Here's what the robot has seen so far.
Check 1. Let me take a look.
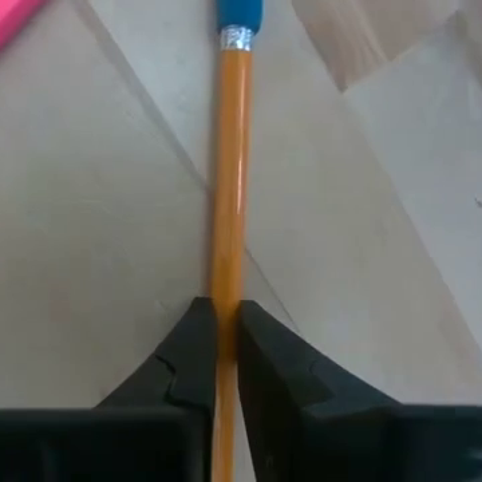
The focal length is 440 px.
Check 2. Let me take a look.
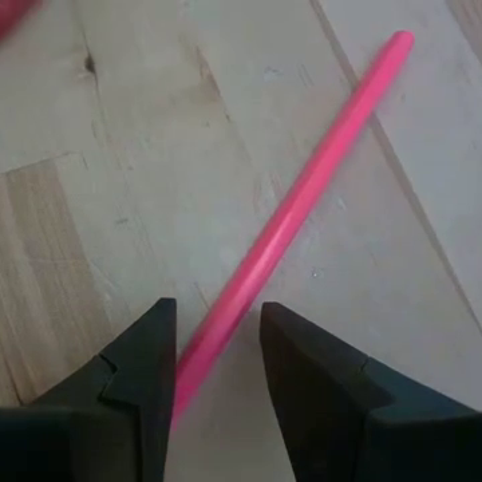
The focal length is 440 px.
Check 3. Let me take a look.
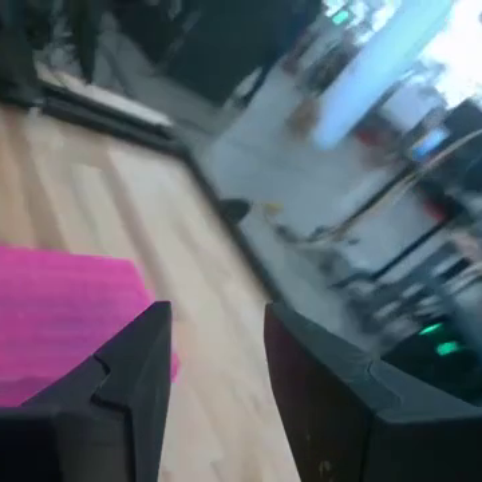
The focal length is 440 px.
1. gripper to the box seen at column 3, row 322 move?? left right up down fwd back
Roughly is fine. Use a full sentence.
To land the fingertips on the box seen at column 3, row 322, translate the gripper 5 inches left, 4 inches down and 6 inches forward.
